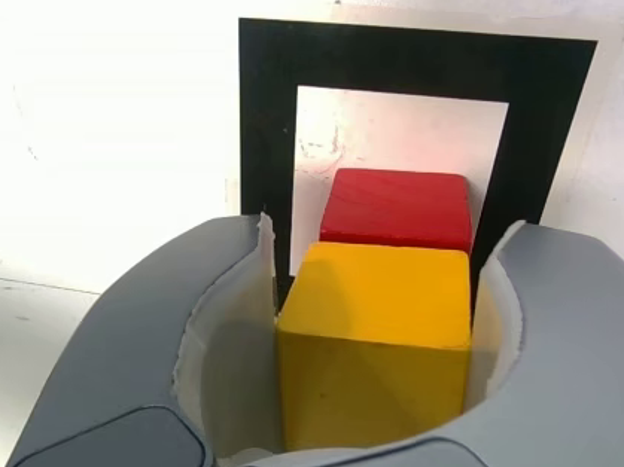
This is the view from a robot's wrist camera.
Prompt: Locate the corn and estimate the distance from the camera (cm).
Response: corn not found

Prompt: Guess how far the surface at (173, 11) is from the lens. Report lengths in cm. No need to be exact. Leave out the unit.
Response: 17

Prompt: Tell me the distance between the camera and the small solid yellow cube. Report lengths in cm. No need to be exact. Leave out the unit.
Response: 12

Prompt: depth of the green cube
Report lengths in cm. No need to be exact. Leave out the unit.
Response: not in this picture

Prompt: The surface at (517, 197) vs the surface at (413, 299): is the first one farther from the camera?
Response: yes

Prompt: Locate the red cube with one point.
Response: (396, 205)

